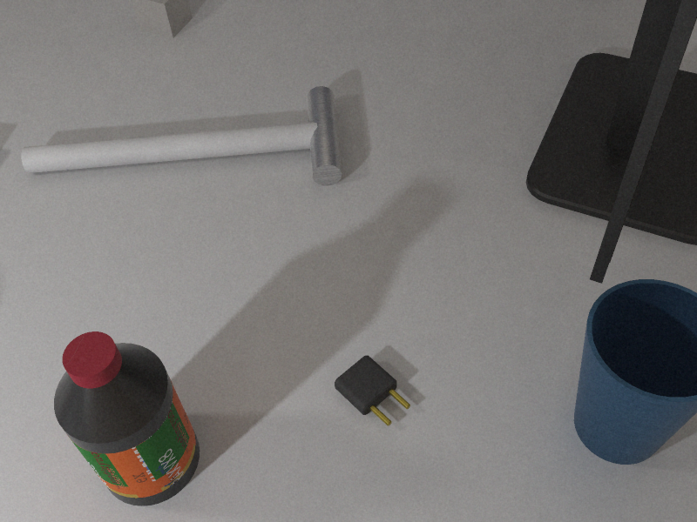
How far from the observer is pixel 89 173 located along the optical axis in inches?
28.65

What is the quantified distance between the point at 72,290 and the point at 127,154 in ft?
0.48

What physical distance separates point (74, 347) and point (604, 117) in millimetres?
527

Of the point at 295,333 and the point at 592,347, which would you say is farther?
the point at 295,333

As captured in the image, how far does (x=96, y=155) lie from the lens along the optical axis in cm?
71.3

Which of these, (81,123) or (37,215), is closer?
(37,215)

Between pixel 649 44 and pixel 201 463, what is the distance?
0.47 m

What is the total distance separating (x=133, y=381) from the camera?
449mm

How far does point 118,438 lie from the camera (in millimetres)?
446

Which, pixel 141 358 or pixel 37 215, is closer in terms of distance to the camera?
pixel 141 358

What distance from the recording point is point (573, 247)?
0.65 m

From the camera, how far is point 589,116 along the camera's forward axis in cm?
73.0

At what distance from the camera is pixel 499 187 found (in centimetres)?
69.1

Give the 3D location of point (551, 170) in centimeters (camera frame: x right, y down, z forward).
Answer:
(18.3, -8.2, 68.8)

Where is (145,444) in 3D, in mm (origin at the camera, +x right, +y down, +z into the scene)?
(-123, 111, 463)

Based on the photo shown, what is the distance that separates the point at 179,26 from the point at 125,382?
1.758 feet

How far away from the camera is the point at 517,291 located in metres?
0.62
